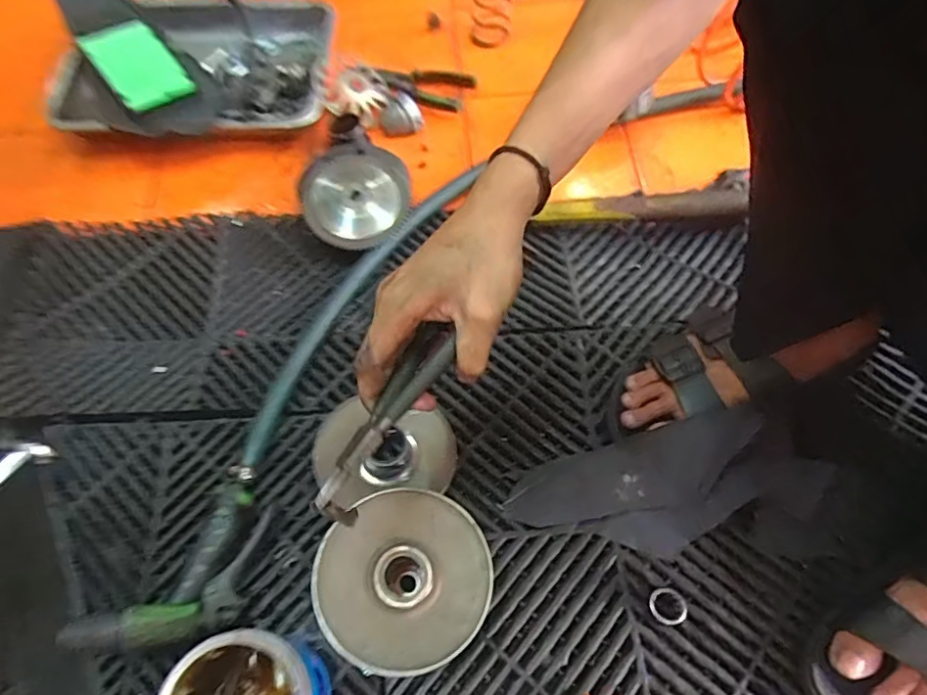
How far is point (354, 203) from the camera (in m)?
0.622
